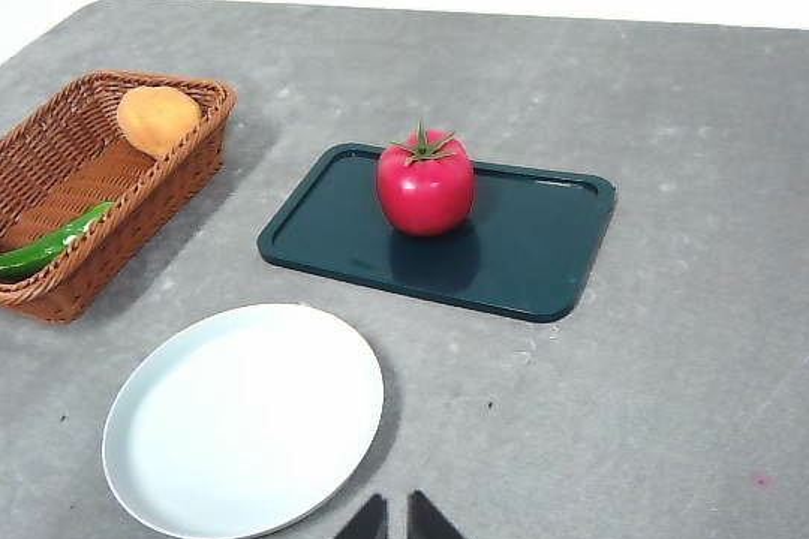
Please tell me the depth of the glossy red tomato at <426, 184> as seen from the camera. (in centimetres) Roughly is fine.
50

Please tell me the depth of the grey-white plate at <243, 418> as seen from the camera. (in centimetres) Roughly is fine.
45

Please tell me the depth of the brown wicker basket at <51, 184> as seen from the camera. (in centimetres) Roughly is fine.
65

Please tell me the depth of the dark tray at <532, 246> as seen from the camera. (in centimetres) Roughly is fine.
52

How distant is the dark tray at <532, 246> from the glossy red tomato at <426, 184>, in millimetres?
96

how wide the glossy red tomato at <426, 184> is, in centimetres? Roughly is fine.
8

